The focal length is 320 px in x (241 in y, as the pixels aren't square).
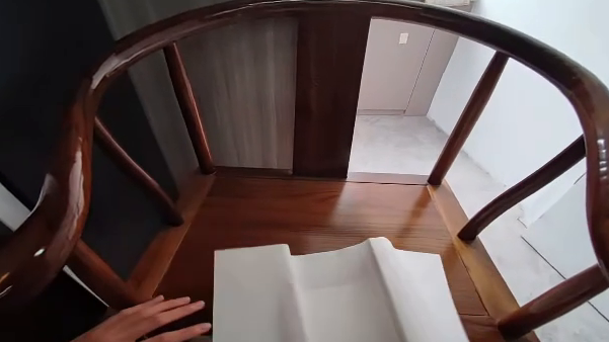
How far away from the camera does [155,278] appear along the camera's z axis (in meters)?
0.466

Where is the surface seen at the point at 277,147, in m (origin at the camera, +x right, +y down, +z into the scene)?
(-0.069, -0.076, 0.821)

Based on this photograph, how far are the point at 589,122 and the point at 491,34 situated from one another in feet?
0.733

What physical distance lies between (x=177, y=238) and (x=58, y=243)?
285 mm

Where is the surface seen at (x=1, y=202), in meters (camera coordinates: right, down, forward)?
(-0.346, 0.048, 0.355)

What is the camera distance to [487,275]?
49.5 centimetres

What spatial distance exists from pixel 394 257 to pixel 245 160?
0.507 metres

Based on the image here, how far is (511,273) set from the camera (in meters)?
1.173

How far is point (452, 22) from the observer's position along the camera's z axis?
0.530 m

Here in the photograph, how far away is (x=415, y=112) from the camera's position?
7.487 ft

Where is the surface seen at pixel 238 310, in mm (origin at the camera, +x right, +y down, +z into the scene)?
(-82, 231, 374)

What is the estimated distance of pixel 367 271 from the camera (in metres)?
0.464

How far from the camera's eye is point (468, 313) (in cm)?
42.7

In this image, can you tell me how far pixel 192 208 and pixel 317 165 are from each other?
28.7 centimetres

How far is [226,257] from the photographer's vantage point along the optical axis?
1.478ft

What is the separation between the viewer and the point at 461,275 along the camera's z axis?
49.2 cm
